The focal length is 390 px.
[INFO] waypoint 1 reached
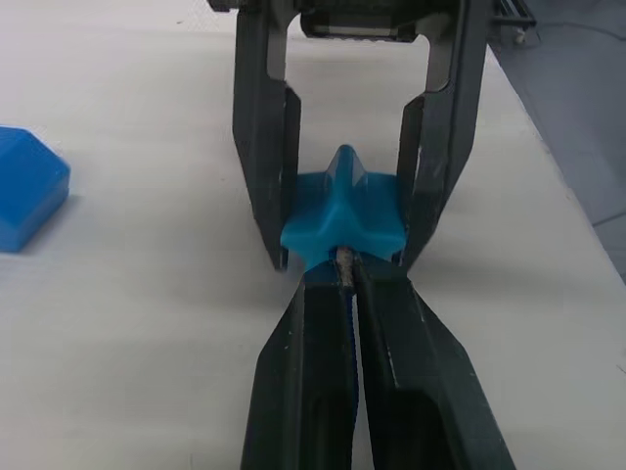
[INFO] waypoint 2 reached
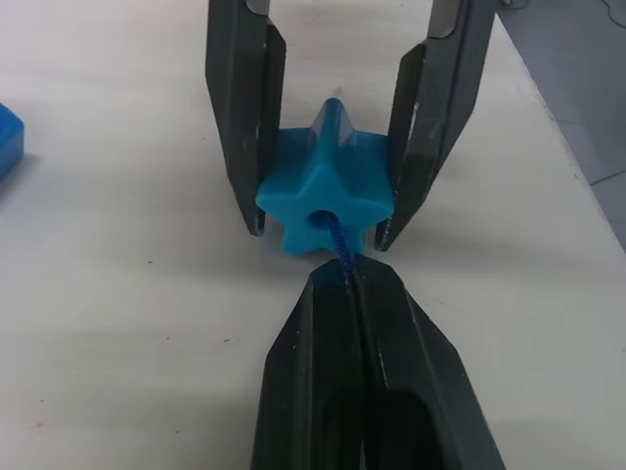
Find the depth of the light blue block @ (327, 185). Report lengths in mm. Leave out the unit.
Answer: 84
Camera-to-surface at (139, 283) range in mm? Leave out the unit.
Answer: 96
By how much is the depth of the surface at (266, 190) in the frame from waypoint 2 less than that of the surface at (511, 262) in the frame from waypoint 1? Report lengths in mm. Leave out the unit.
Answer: 30
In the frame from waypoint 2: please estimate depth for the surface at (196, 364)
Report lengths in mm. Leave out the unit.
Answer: 86
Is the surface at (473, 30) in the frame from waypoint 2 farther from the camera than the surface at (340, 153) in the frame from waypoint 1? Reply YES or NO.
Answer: NO.
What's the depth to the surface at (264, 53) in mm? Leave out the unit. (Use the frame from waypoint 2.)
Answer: 82
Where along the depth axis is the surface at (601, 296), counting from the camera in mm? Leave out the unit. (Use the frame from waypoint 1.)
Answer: 113
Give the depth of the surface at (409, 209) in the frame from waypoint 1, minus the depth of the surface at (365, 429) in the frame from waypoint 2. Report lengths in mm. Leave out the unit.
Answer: 38
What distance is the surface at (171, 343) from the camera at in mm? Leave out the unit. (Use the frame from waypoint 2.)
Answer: 88
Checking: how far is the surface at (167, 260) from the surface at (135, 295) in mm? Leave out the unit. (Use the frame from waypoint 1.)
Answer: 13
